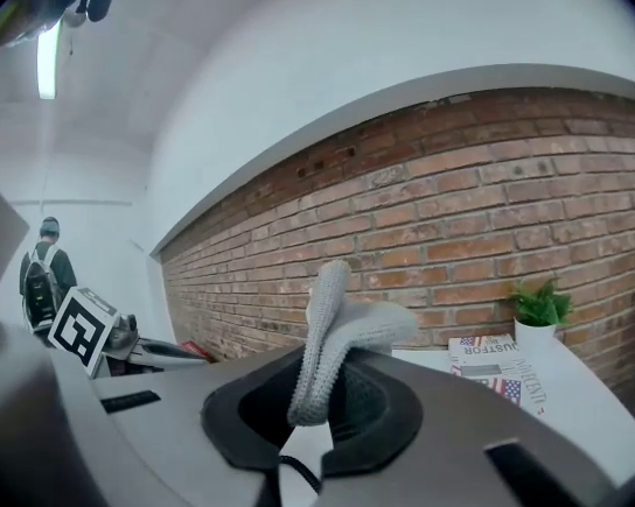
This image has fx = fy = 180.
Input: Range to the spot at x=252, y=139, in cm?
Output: 54.6cm
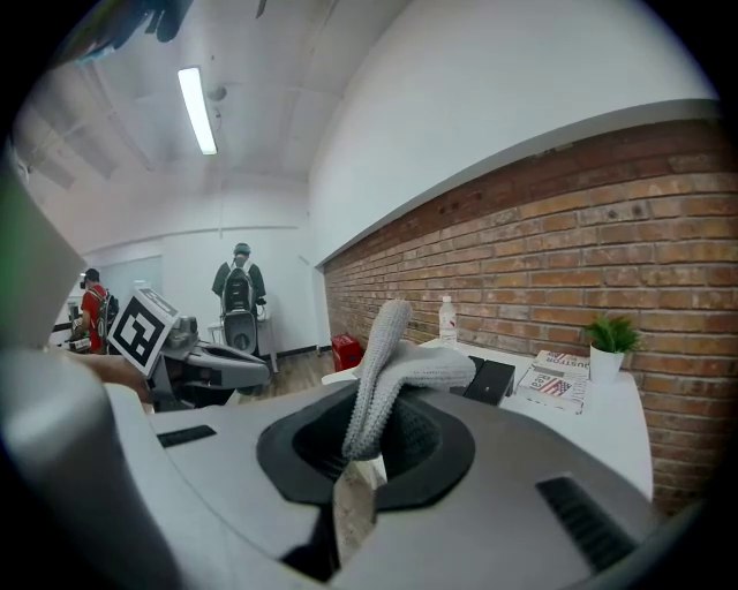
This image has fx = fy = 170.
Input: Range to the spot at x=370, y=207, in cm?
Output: 105.1cm
